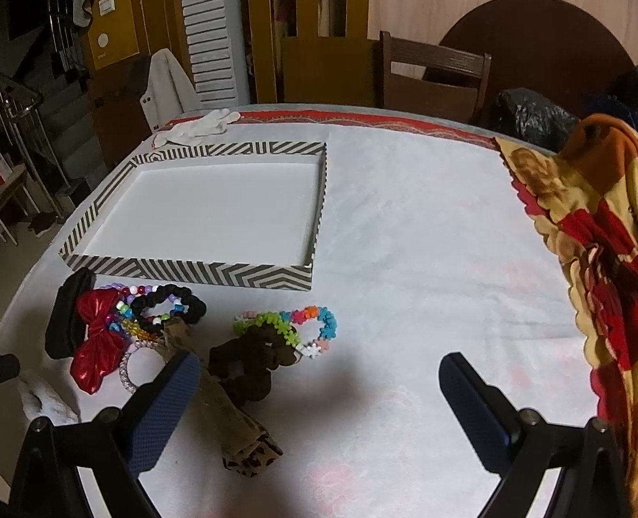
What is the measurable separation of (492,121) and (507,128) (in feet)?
0.265

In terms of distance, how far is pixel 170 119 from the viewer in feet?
2.942

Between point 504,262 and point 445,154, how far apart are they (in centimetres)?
24.6

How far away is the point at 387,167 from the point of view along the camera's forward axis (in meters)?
0.414

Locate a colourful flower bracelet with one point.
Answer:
(316, 326)

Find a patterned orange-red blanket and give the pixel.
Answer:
(623, 278)

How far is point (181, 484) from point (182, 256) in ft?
0.759

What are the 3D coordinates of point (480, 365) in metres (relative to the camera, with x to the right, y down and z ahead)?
(0.144, 0.093, 0.215)

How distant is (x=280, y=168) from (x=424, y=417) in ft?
1.181

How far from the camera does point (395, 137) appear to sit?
485 millimetres

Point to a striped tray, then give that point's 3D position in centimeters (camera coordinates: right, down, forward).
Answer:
[189, 274], at (-12.5, 1.4, 25.8)

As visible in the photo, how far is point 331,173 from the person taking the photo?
401 mm

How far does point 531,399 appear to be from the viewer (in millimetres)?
188

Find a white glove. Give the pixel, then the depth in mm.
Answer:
[198,125], 524 mm

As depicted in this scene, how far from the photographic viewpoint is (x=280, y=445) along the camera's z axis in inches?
7.05

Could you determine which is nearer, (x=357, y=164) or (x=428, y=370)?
(x=428, y=370)

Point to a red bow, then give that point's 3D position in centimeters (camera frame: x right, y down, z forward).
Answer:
(97, 344), at (-20.7, 7.7, 20.2)

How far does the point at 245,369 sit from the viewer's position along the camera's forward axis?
206 millimetres

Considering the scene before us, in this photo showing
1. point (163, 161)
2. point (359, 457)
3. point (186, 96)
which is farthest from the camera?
point (186, 96)

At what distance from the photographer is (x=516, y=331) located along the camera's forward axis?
0.235 meters

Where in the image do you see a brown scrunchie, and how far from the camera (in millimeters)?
(250, 363), 207 millimeters

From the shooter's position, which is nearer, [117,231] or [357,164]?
[117,231]

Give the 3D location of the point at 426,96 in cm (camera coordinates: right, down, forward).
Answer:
(35.7, -54.8, 81.0)
